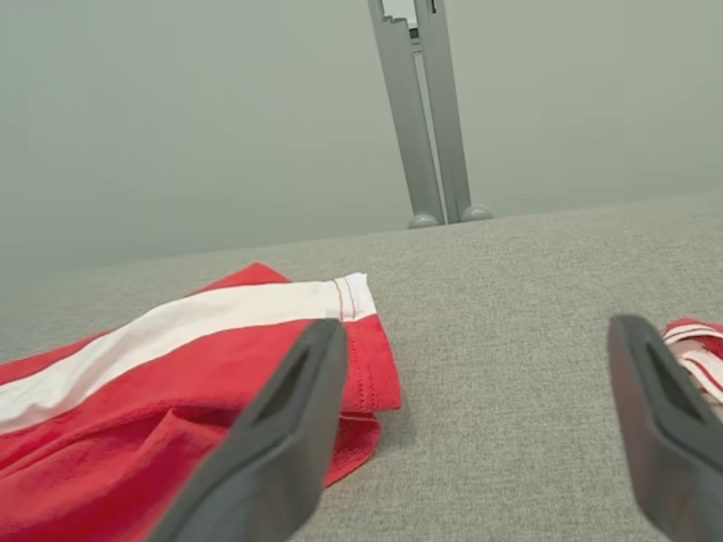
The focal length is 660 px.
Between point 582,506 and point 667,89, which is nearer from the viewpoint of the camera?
point 582,506

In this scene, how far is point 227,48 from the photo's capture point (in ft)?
2.450

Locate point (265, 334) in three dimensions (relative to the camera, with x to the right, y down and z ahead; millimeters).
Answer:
(-42, 29, 304)

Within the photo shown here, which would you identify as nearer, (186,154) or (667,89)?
(667,89)

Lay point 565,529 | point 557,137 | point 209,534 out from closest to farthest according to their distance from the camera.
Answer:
point 209,534 < point 565,529 < point 557,137

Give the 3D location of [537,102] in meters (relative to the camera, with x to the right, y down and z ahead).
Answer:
(0.198, -0.189, 0.722)

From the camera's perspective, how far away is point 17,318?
0.505 meters

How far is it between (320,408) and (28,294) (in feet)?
1.677

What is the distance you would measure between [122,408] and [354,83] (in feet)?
1.783

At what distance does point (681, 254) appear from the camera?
0.389 metres

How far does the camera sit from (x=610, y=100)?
704 millimetres

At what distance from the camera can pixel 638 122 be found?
71.1 centimetres

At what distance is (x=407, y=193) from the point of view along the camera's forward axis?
0.805 metres

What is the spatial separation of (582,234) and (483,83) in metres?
0.334

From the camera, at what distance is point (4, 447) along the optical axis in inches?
11.84

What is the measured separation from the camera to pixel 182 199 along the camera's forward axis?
853 millimetres

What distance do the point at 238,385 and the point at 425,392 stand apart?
0.317 ft

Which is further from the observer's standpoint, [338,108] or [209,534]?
[338,108]

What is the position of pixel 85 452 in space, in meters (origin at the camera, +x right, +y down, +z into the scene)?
(-0.106, 0.071, 0.269)

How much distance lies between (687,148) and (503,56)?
0.782 feet

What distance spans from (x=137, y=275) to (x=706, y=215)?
0.423 metres

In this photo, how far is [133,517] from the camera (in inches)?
10.35

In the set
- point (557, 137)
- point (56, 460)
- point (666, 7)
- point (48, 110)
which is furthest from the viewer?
point (48, 110)
